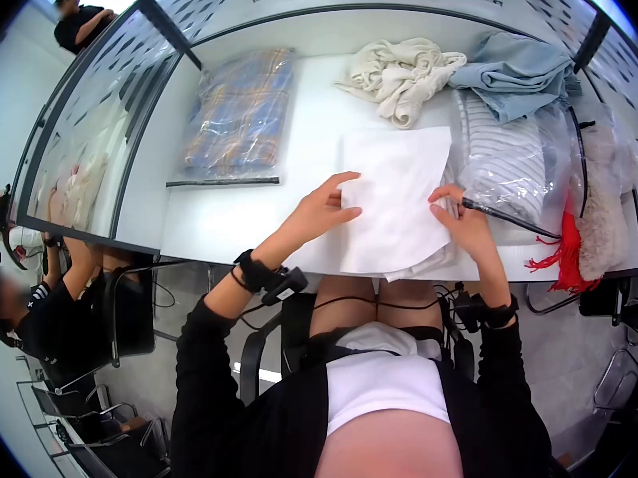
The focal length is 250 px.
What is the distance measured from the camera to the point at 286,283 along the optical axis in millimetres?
332

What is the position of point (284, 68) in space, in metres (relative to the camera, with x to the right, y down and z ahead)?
(-0.076, -0.375, 0.439)

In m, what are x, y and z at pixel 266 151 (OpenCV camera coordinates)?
(-0.094, -0.158, 0.414)

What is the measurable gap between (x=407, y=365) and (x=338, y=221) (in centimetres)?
20.2

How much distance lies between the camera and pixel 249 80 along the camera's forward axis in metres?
0.444

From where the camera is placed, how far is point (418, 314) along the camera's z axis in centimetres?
52.6

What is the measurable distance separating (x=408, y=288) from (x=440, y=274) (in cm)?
22.3

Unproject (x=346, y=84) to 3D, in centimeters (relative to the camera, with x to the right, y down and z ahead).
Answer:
(5.5, -30.9, 42.1)

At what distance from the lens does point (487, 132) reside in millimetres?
292

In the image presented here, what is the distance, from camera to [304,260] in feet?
1.333

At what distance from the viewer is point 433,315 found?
1.701 feet

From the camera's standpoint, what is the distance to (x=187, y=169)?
17.62 inches

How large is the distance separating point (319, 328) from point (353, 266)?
0.266 meters

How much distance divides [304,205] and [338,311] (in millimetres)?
317

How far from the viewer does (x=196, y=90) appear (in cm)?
45.4

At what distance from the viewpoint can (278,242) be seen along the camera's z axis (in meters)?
0.307
